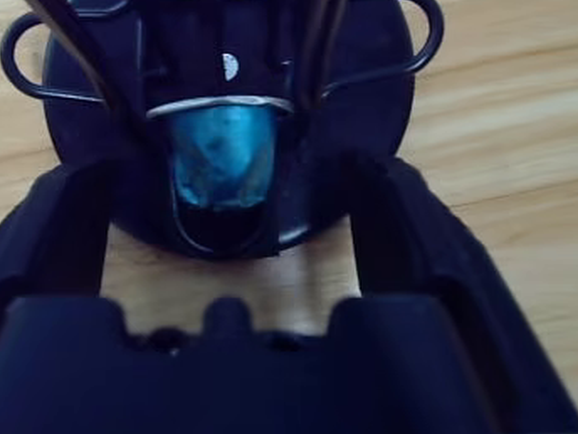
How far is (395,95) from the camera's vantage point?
0.479 feet

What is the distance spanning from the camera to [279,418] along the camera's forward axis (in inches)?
1.94

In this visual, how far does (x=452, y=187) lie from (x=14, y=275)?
4.81 inches

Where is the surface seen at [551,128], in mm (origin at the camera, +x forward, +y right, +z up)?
(156, 77, 26)

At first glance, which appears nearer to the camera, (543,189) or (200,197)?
(200,197)

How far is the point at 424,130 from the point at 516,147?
0.027 metres

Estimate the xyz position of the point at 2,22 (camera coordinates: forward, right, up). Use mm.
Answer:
(150, -94, 64)

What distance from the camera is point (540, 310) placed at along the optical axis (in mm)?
151

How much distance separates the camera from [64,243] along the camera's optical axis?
0.276ft

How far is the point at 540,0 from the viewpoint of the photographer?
6.30 inches

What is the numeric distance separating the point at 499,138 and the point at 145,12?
0.364 ft

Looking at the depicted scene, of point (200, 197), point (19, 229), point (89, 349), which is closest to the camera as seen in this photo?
point (89, 349)

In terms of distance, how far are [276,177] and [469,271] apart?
0.071 m

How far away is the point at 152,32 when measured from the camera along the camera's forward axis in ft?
0.458

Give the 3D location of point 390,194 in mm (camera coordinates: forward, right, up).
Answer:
(95, 19, 4)

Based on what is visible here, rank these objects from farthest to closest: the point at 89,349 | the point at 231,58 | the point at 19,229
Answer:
the point at 231,58
the point at 19,229
the point at 89,349

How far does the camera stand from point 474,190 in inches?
6.04

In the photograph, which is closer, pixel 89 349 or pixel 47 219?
pixel 89 349

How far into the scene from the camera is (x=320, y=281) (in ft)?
0.488

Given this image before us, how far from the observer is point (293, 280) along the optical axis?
0.486 ft

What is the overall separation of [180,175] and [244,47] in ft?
0.155

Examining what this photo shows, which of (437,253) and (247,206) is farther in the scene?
(247,206)

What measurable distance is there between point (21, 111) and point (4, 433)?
131 millimetres
